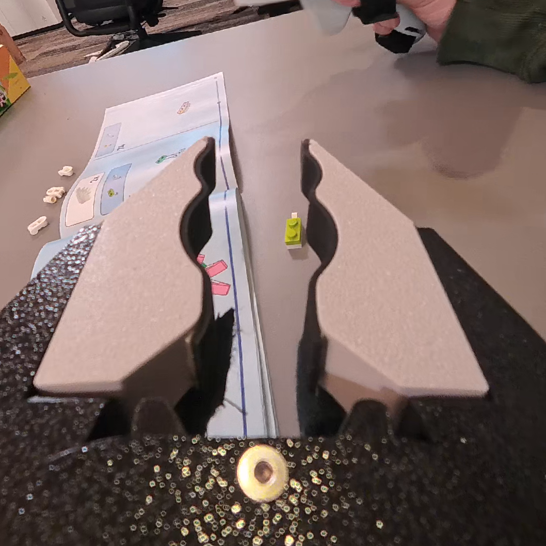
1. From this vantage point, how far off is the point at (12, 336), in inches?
2.8
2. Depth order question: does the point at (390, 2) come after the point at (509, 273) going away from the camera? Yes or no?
Yes
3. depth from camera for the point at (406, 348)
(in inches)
2.9
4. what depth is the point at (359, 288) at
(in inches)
3.2
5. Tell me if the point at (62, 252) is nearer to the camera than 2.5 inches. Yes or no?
No
